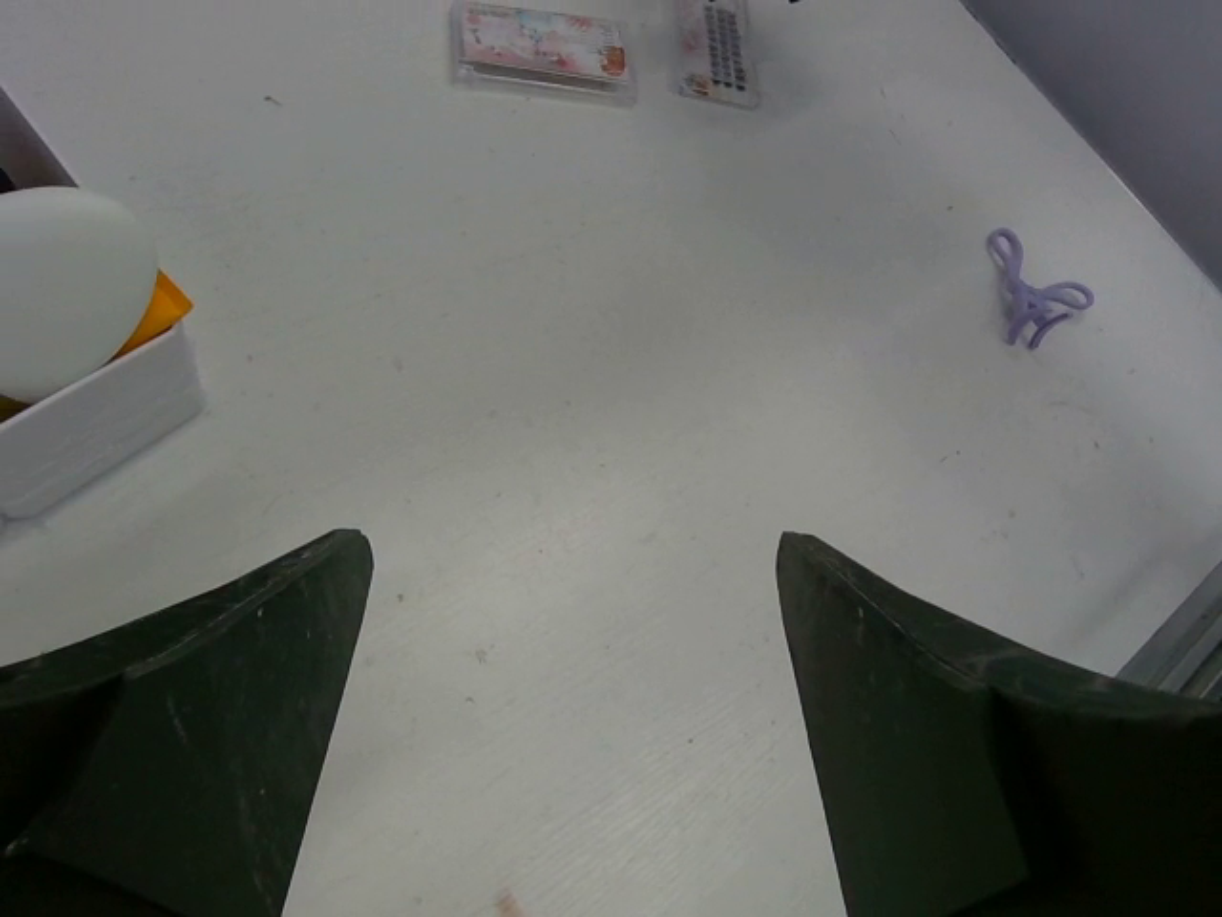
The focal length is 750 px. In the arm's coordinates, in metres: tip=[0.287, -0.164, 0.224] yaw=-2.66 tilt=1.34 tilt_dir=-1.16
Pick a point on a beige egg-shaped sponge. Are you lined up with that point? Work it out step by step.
Beige egg-shaped sponge: pixel (67, 287)
Spot straight below the gripper: (457, 699)
Offset right in the image: about -0.151 m
Offset up in the image: about 0.112 m
Image right, in the arm's axes = (cos(yaw), sin(yaw)) = (cos(-2.66), sin(-2.66)) = (-0.886, -0.463)
Image up, in the arm's axes = (-sin(yaw), cos(yaw)) = (0.463, -0.886)
Move = offset right * image right + offset up * image up = -0.151 * (-0.886, -0.463) + 0.112 * (0.463, -0.886) = (0.186, -0.029) m
Target = tip + move = (0.287, -0.164) + (0.186, -0.029) = (0.473, -0.193) m
Length of the move = sqrt(0.186^2 + (-0.029)^2) = 0.188 m
Lined up (within 0.02 m)? 0.188 >= 0.02, so no
